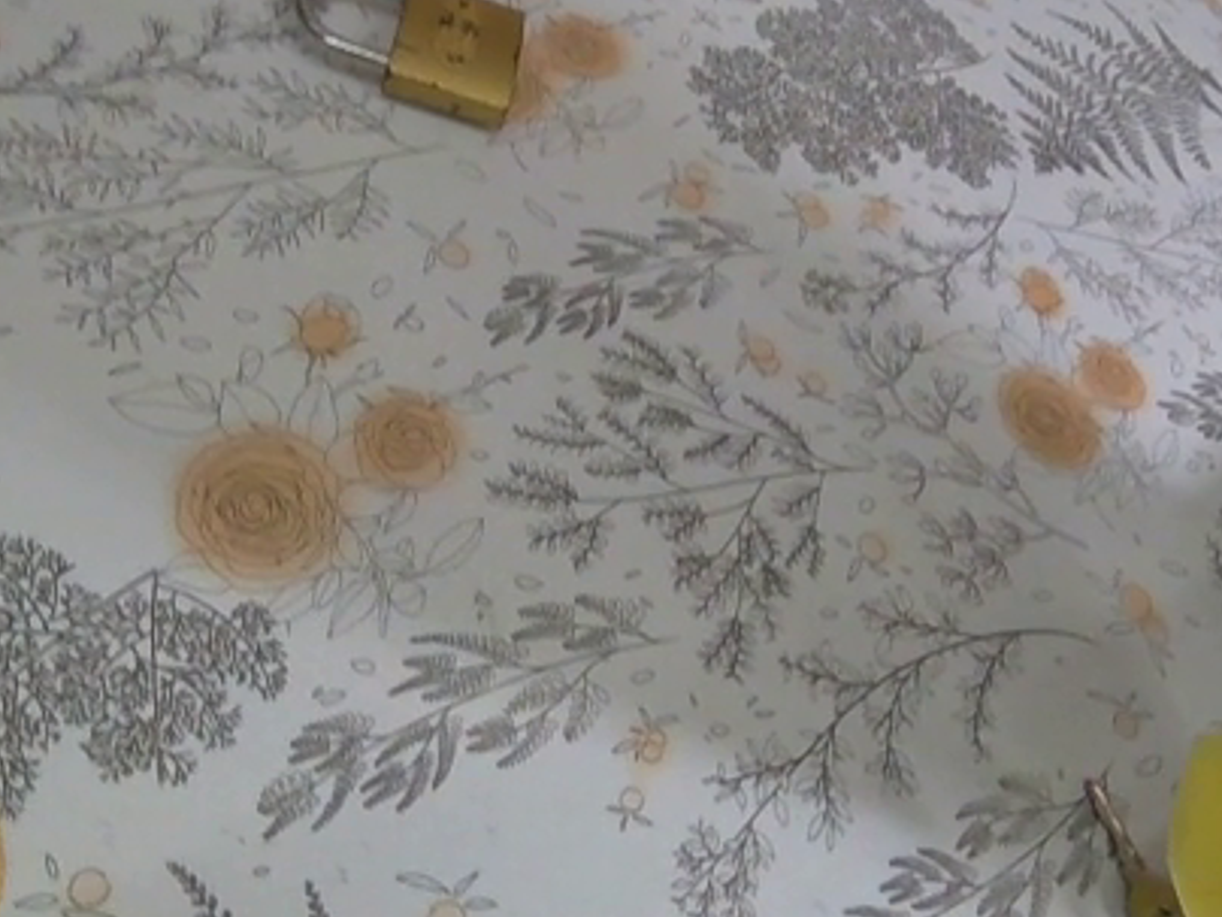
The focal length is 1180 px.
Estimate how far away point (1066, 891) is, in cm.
30.5
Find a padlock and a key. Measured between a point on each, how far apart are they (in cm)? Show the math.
Padlock: at (461, 40), depth ≈ 37.0 cm
Key: at (1150, 903), depth ≈ 30.9 cm
Difference across the image ≈ 30.8 cm
Depth difference = 37.0 - 30.9 = 6.1 cm
Straight-line distance = √(difference across the image² + depth difference²) = √(30.8² + 6.1²) = 31.4 cm
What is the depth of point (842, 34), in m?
0.47
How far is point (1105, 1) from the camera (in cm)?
55.5
